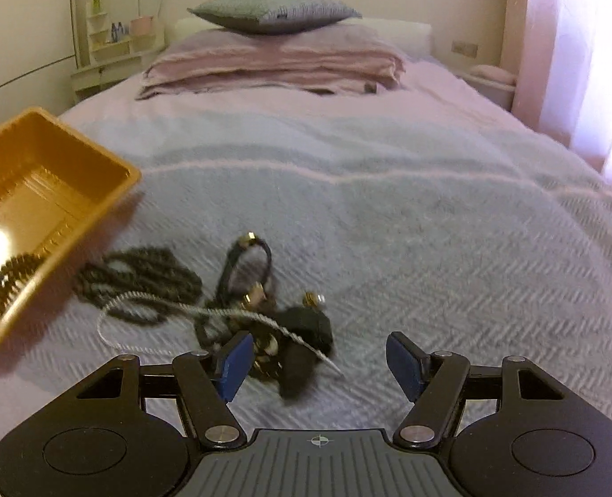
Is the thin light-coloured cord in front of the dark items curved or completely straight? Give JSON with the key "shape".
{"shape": "curved"}
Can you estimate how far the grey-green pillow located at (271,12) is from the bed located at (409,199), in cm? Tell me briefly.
Roughly 69.8 centimetres in a straight line.
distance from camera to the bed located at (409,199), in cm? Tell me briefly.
33.2 centimetres.
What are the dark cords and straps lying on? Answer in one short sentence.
They are lying on a bed with a grey cover.
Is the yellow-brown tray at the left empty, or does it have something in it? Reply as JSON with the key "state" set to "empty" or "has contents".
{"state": "has contents"}
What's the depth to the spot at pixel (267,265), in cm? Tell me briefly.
I'd estimate 25.6 centimetres.
